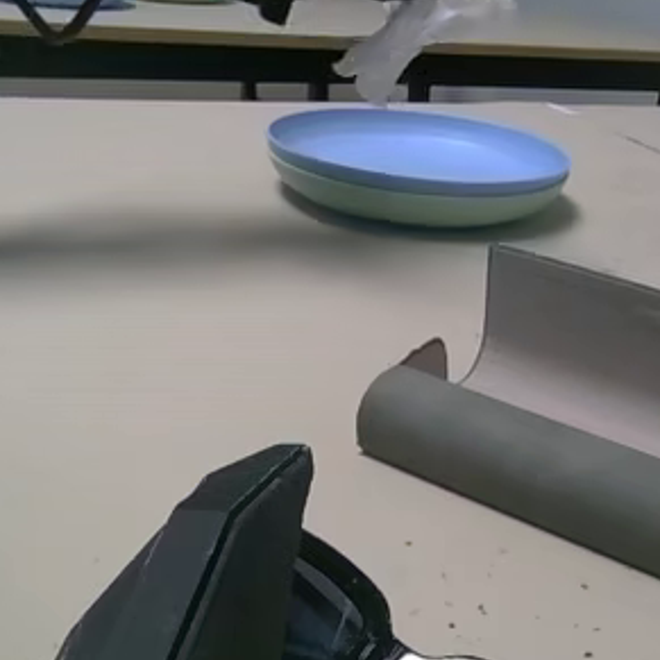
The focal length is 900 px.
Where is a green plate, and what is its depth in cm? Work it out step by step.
Location: (418, 202)
Edges: (286, 185), (541, 209)
Span in pixels = sqrt((541 - 286)**2 + (209 - 185)**2) = 256 px
Real span ~ 14.5 cm
Distance from the camera = focal length * real span / span in pixels = 900 * 14.5 / 256 = 51.0 cm
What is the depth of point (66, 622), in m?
0.21
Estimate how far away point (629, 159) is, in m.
0.72
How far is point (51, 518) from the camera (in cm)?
24.1
